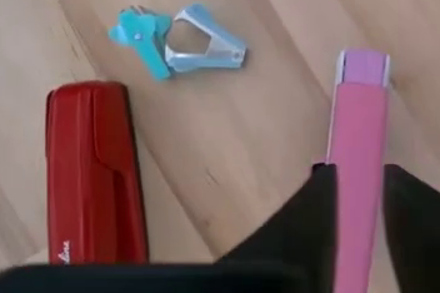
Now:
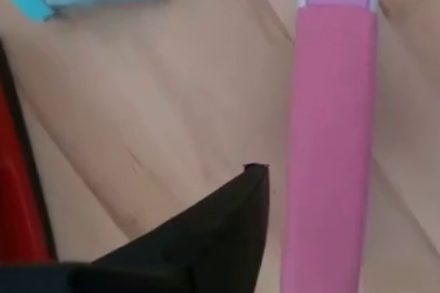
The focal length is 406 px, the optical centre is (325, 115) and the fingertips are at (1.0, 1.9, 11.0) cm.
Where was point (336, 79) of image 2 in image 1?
[361, 130]
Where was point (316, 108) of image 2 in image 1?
[348, 147]
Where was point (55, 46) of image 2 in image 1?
[164, 97]
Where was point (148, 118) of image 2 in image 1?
[223, 148]
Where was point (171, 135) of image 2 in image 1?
[238, 161]
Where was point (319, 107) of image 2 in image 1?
[350, 146]
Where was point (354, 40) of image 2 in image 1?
[373, 106]
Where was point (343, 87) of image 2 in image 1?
[365, 135]
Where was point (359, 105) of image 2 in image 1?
[375, 147]
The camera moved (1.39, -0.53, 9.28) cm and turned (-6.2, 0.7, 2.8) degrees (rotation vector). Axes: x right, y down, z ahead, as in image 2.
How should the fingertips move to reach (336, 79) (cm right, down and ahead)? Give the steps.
Same point in image 1: (361, 130)
Lens distortion: small, but the parallax is too slight for a reliable depth
Depth by eye: about 15.4 cm
Right of the camera = (x - centre x) * depth / focal length = (336 - 325) * 15.4 / 406 = 0.4 cm
Down from the camera = (y - centre y) * depth / focal length = (79 - 115) * 15.4 / 406 = -1.4 cm
From the fingertips = (right, down, depth) - fingertips = (0.4, -1.4, 15.4) - (1.0, 1.9, 11.0) = (-0.6, -3.3, 4.4) cm
Between the fingers? no
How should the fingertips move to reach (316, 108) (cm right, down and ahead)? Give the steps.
Same point in image 1: (348, 147)
Lens distortion: small
Without the rotation = (348, 147) rotated by (6.2, -0.7, -2.8) degrees = (343, 102)
Parallax in x = 343 - 316 = 27 px
Pixels from centre = 343 - 325 = 18 px
Depth = (focal length * move right - pixels from centre * move ahead) / parallax = (406 * 1.39 - 18 * 9.28) / 27 = (564.34 - 167.04) / 27 = 397.3 / 27 = 14.7 cm
Right of the camera = (x - centre x) * depth / focal length = (316 - 325) * 14.7 / 406 = -0.3 cm
Down from the camera = (y - centre y) * depth / focal length = (108 - 115) * 14.7 / 406 = -0.3 cm
From the fingertips = (right, down, depth) - fingertips = (-0.3, -0.3, 14.7) - (1.0, 1.9, 11.0) = (-1.3, -2.2, 3.7) cm
Between the fingers? no
